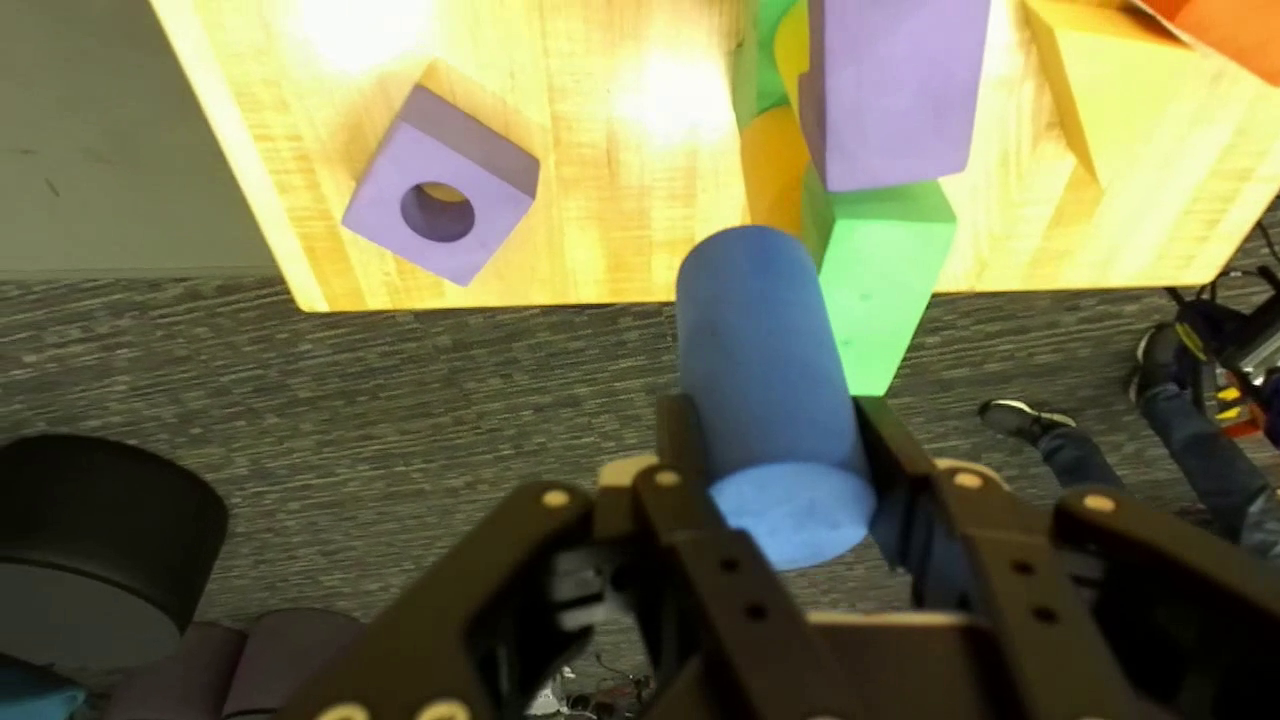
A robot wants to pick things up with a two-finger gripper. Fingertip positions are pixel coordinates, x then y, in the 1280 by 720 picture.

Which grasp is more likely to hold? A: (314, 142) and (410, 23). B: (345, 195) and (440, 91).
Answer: B

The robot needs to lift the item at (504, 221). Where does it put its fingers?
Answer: [[384, 106], [544, 181]]

